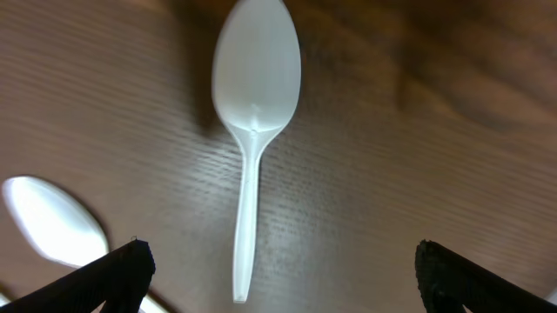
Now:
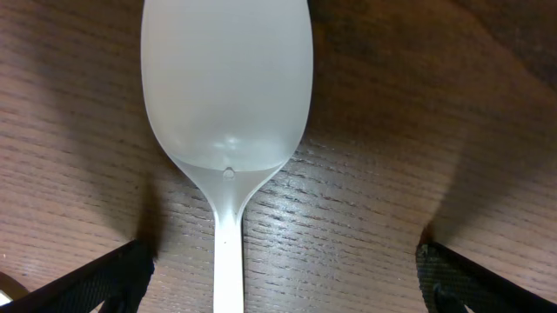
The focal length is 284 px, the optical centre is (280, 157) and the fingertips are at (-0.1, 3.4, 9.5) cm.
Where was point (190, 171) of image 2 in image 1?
[231, 128]
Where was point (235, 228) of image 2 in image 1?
[254, 169]
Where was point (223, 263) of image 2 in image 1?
[244, 197]
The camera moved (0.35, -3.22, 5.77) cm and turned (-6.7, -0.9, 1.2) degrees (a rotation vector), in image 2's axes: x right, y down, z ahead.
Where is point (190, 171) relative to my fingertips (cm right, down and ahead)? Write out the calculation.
In image 1: (231, 128)
Lens distortion: small
Without the rotation = (231, 128) rotated by (6.7, 0.9, -1.2) degrees = (234, 95)
Parallax in y = 95 - 171 = -76 px
Pixels from centre = 95 - 157 = -62 px
Depth = (focal length · move down - pixels from centre · move ahead) / parallax = (284 · (-3.22) - (-62) · 5.77) / (-76) = (-914.48 - (-357.74)) / (-76) = -556.74 / (-76) = 7.3 cm
Right of the camera = (x - centre x) · depth / focal length = (190 - 280) · 7.3 / 284 = -2.3 cm
Down from the camera = (y - centre y) · depth / focal length = (171 - 157) · 7.3 / 284 = 0.4 cm
From the fingertips = (right, down, depth) - fingertips = (-2.3, 0.4, 7.3) - (-0.1, 3.4, 9.5) = (-2.2, -3.0, -2.2) cm
Between the fingers? no
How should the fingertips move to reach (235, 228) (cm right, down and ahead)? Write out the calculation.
In image 1: (254, 169)
Lens distortion: small
Without the rotation = (254, 169) rotated by (6.7, 0.9, -1.2) degrees = (258, 136)
Parallax in y = 136 - 228 = -92 px
Pixels from centre = 136 - 157 = -21 px
Depth = (focal length · move down - pixels from centre · move ahead) / parallax = (284 · (-3.22) - (-21) · 5.77) / (-92) = (-914.48 - (-121.17)) / (-92) = -793.31 / (-92) = 8.6 cm
Right of the camera = (x - centre x) · depth / focal length = (235 - 280) · 8.6 / 284 = -1.4 cm
Down from the camera = (y - centre y) · depth / focal length = (228 - 157) · 8.6 / 284 = 2.1 cm
From the fingertips = (right, down, depth) - fingertips = (-1.4, 2.1, 8.6) - (-0.1, 3.4, 9.5) = (-1.3, -1.3, -0.9) cm
Between the fingers? maybe
